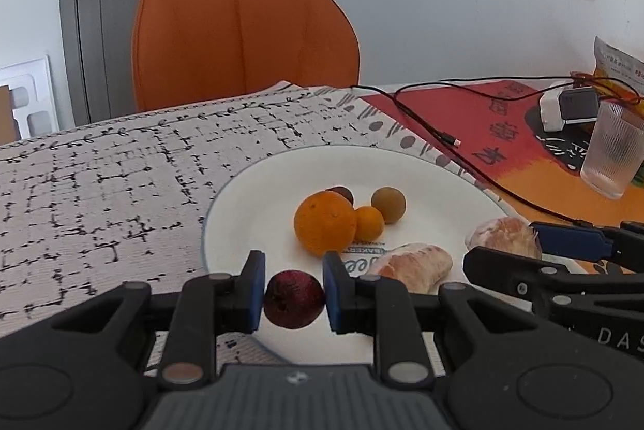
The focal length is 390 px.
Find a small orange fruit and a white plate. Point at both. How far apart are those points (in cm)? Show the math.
Small orange fruit: at (369, 222), depth: about 25.3 cm
White plate: at (243, 196), depth: about 25.2 cm
Difference across the image: about 8.5 cm
Depth difference = 25.3 - 25.2 = 0.1 cm
Total distance = sqrt(difference across the image^2 + depth difference^2) = sqrt(8.5^2 + 0.1^2) = 8.5 cm
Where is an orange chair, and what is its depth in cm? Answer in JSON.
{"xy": [243, 36], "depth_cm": 72.7}
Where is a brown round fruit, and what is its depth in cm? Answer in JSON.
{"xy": [388, 205], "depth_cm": 27.4}
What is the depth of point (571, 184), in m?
0.377
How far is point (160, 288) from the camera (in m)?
0.216
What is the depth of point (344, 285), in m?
0.107
